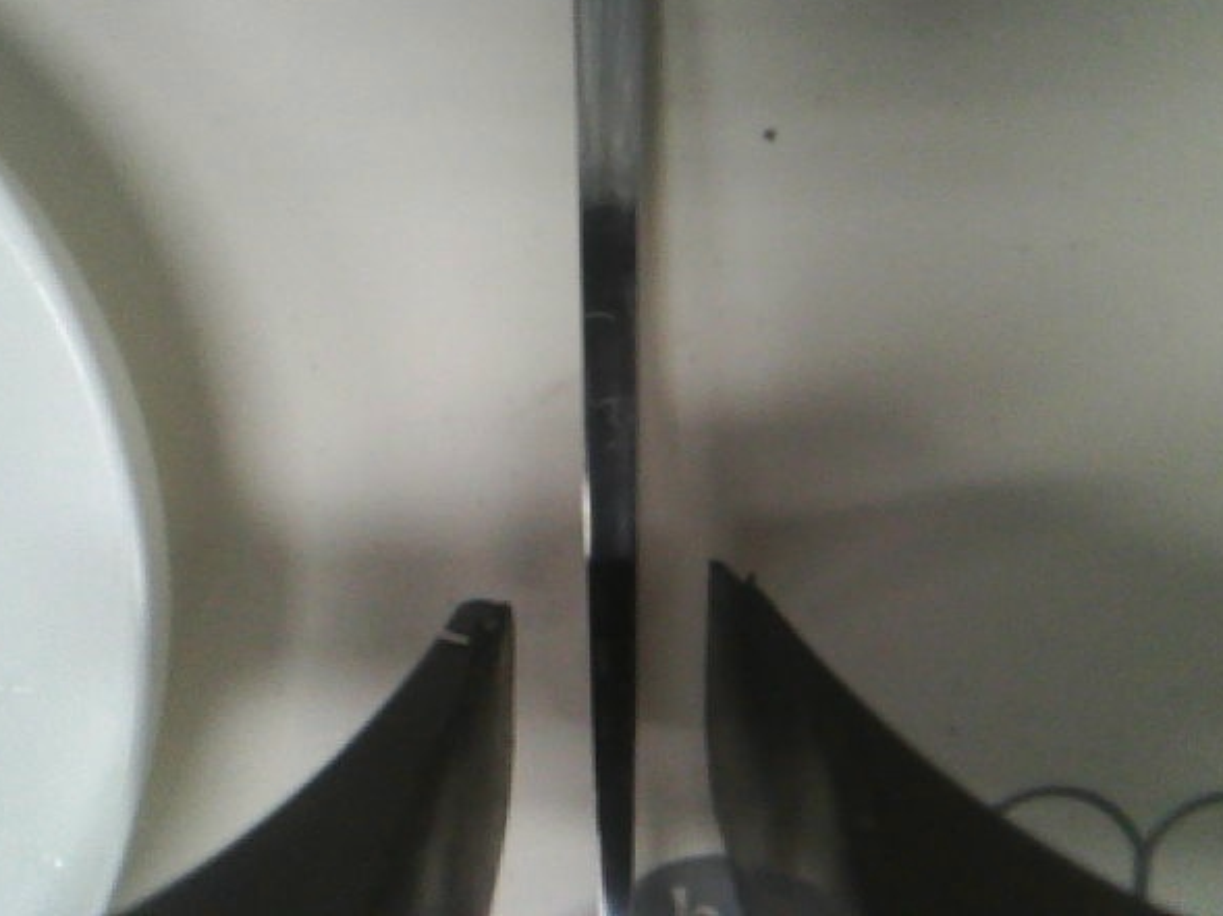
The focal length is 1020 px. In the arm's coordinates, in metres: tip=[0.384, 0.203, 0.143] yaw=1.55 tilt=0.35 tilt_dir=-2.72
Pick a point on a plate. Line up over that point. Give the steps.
Plate: at (50, 563)
Spot straight below the gripper: (642, 628)
Offset right in the picture ~ -0.078 m
Offset up in the picture ~ 0.010 m
Picture right, in the arm's axes = (cos(yaw), sin(yaw)) = (cos(1.55), sin(1.55)) = (0.021, 1.000)
Picture up, in the arm's axes = (-sin(yaw), cos(yaw)) = (-1.000, 0.021)
Move = offset right * picture right + offset up * picture up = -0.078 * (0.021, 1.000) + 0.010 * (-1.000, 0.021) = (-0.012, -0.078) m
Goal = tip + move = (0.384, 0.203) + (-0.012, -0.078) = (0.372, 0.125) m
Length of the move = sqrt((-0.012)**2 + (-0.078)**2) = 0.079 m
Lined up to begin with (within 0.02 m)? 0.079 >= 0.02, so no
